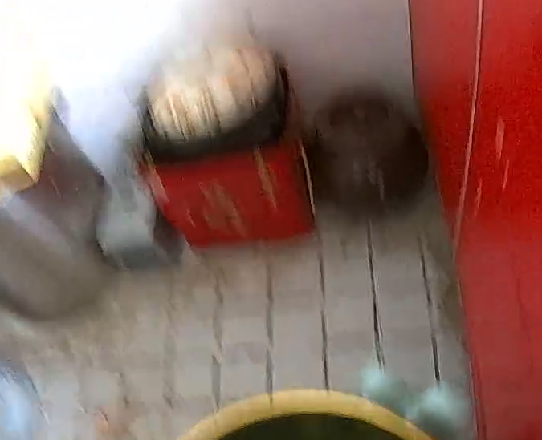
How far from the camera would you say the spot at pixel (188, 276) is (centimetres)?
Around 104.2 centimetres
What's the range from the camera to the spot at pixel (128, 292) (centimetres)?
Around 105.9 centimetres
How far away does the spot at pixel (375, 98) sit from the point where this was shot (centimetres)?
Around 94.1 centimetres
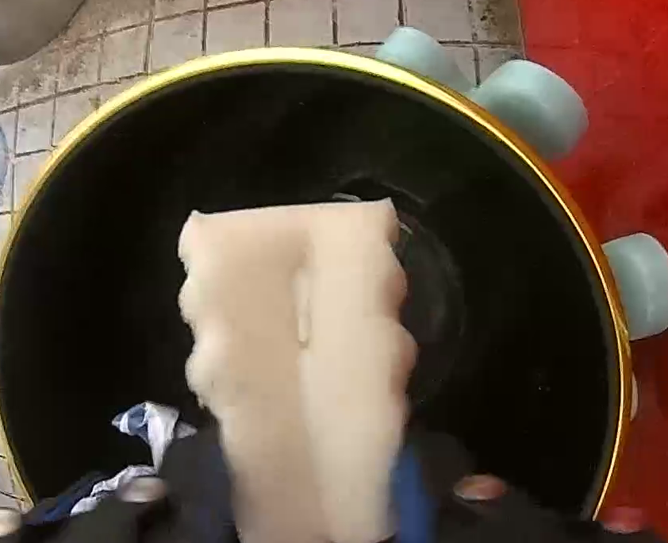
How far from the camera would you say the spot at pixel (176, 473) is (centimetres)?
Around 8.7 centimetres
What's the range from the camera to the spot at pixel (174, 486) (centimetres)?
Around 8.3 centimetres
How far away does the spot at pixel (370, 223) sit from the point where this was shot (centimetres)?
Around 10.5 centimetres
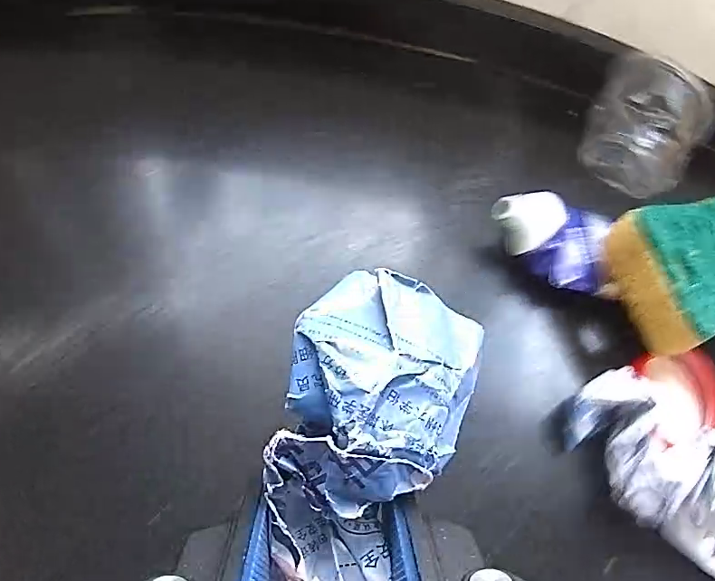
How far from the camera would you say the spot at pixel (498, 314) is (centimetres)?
Around 25.7 centimetres
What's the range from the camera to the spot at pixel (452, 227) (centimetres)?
Around 27.5 centimetres
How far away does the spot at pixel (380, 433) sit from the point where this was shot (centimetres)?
Around 10.0 centimetres
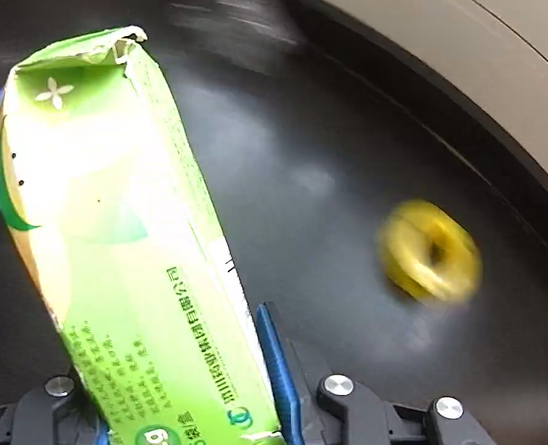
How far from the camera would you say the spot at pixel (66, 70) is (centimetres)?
Around 6.6 centimetres
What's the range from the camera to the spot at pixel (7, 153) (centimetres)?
Around 6.2 centimetres
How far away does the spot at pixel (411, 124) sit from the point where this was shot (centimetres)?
Around 31.6 centimetres
